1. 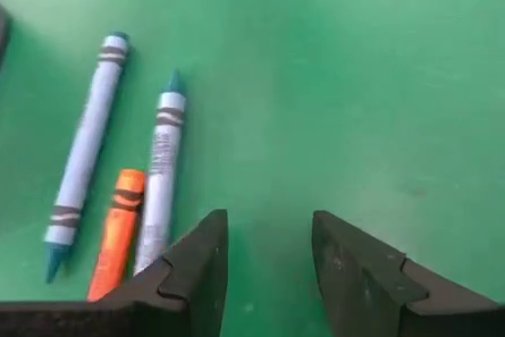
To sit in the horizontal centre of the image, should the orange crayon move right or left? Right
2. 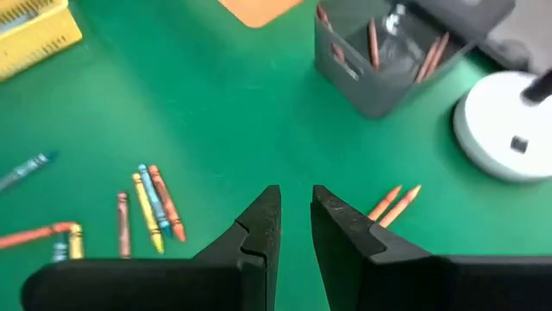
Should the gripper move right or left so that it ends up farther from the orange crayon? Right
